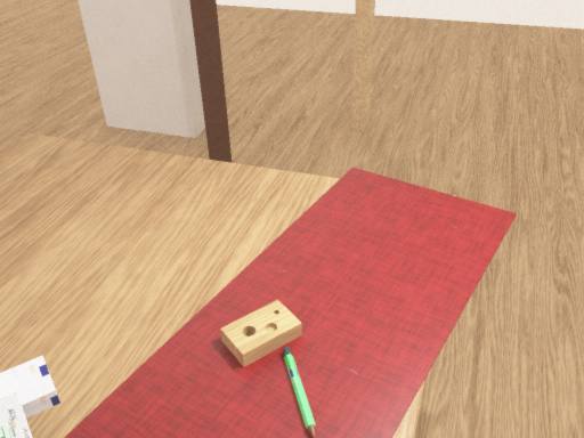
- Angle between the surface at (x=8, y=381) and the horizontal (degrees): 0°
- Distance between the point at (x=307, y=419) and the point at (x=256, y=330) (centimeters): 13.0 cm
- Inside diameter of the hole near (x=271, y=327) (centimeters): 1.5 cm
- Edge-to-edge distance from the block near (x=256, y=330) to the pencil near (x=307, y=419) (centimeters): 0.9 cm
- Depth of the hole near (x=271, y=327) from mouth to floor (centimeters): 0.7 cm
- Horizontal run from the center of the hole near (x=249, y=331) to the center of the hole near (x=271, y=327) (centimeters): 2.6 cm
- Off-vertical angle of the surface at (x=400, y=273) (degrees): 90°
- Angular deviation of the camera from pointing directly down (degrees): 55°
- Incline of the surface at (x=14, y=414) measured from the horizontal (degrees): 12°
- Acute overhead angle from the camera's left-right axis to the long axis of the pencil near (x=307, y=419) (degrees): 76°
